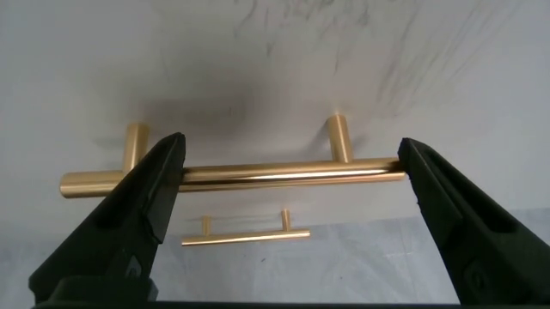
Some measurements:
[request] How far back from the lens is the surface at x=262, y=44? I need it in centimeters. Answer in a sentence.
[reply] The surface at x=262, y=44 lies at roughly 13 cm from the camera.
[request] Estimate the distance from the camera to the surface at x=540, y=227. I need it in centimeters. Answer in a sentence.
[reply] The range from the camera to the surface at x=540, y=227 is 52 cm.
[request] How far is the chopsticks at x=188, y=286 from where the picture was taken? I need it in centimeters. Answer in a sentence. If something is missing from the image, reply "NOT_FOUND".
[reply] NOT_FOUND
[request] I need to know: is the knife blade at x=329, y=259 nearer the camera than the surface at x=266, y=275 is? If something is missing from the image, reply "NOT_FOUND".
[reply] NOT_FOUND
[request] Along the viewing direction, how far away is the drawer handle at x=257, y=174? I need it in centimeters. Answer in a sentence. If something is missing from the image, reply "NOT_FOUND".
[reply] Relative to the camera, the drawer handle at x=257, y=174 sits at a depth of 13 cm.
